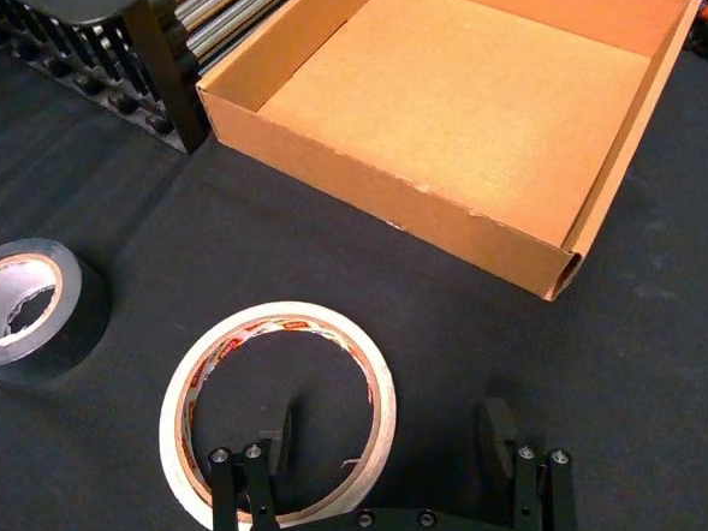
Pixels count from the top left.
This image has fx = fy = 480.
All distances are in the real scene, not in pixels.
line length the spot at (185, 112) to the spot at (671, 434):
266 mm
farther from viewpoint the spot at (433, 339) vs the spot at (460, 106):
the spot at (460, 106)
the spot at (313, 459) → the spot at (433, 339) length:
70 mm
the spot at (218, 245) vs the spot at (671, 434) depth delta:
57 mm
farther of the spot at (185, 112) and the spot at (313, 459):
the spot at (185, 112)
